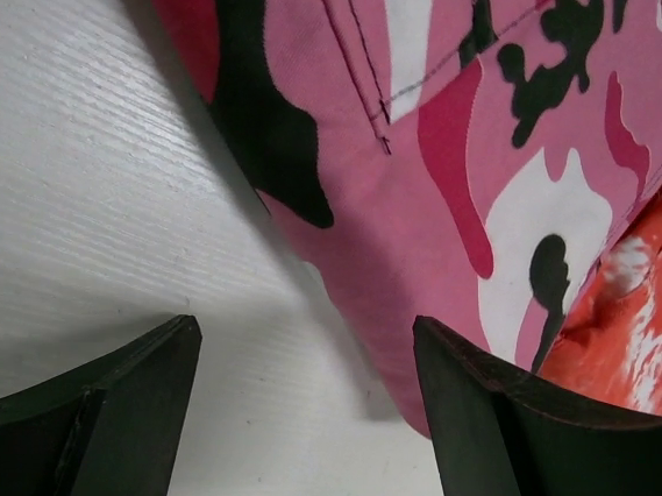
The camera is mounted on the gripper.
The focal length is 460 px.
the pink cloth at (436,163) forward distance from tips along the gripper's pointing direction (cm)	5
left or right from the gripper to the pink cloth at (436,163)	right
